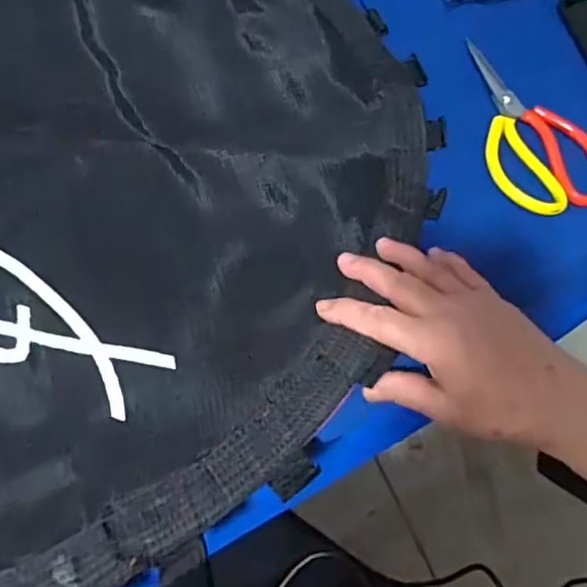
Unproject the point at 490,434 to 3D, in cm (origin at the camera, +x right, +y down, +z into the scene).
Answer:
(12.0, 8.3, 38.6)

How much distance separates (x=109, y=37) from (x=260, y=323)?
333mm

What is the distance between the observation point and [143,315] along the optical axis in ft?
1.518

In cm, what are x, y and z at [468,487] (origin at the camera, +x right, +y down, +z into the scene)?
(31.6, 33.8, 115.7)

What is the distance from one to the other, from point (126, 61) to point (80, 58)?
0.141 feet

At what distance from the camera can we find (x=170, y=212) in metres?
0.489

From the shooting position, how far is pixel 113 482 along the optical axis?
414mm

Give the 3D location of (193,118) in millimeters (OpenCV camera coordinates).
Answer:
(-91, -160, 527)

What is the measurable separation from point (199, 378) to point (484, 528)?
2.856 ft

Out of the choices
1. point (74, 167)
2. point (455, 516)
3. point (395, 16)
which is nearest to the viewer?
point (74, 167)

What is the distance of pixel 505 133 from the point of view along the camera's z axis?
55.1 cm

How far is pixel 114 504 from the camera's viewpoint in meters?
0.409

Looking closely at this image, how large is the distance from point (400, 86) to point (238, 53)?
0.165m

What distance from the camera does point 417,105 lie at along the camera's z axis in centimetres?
54.3

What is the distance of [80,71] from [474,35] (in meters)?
0.409

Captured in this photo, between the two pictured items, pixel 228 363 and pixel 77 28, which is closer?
pixel 228 363

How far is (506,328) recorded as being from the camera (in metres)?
0.407

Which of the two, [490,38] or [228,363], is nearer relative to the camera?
[228,363]

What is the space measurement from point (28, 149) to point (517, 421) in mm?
423

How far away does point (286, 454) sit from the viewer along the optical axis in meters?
0.431

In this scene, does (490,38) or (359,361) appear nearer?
(359,361)

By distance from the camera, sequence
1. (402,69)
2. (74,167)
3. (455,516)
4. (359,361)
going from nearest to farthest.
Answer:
(359,361)
(74,167)
(402,69)
(455,516)

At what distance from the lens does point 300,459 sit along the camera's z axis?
43.1 cm
